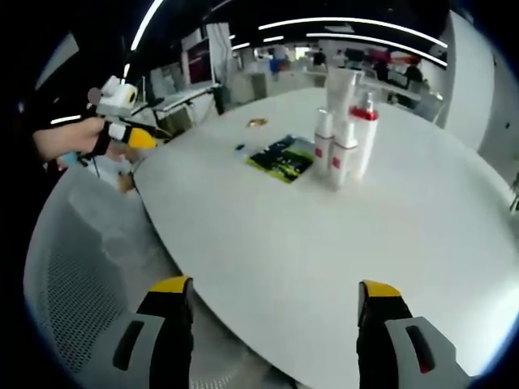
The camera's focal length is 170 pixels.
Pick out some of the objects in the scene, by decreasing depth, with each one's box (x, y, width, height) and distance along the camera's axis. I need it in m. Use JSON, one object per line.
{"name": "gray mesh chair", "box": [364, 68, 14, 11], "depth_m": 2.258}
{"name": "gray mesh chair", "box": [313, 74, 14, 14], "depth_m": 2.115}
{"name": "white red bottle", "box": [314, 109, 19, 67], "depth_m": 0.228}
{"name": "white red bottle", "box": [331, 121, 27, 68], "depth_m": 0.215}
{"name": "white red bottle", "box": [350, 92, 29, 87], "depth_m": 0.193}

